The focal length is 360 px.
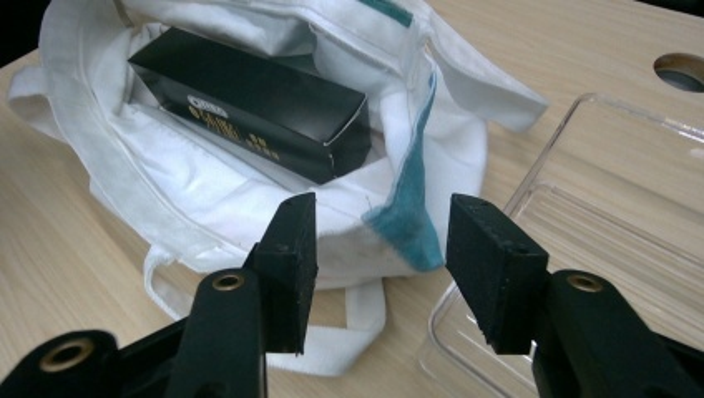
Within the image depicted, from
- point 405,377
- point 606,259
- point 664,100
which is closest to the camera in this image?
point 405,377

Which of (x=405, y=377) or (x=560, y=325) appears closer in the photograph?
(x=560, y=325)

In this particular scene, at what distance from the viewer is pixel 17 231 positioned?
264mm

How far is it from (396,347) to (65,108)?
0.283 meters

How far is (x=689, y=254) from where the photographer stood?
21.4cm

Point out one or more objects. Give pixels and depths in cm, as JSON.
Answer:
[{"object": "box", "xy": [249, 100], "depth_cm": 23.6}]

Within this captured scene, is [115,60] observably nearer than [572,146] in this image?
No

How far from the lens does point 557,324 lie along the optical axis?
64mm

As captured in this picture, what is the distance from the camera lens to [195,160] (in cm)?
25.8

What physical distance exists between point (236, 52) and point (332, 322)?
0.202 meters

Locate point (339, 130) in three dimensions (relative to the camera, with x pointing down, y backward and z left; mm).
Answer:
(-41, -217, 7)

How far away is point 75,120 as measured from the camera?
0.261 metres

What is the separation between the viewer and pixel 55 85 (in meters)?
0.266

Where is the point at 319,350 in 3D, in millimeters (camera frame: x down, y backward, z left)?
(76, -180, 16)

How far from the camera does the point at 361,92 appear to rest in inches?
9.67

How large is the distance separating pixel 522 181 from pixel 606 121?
0.094 m

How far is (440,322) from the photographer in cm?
20.5

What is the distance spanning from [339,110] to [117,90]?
194 millimetres
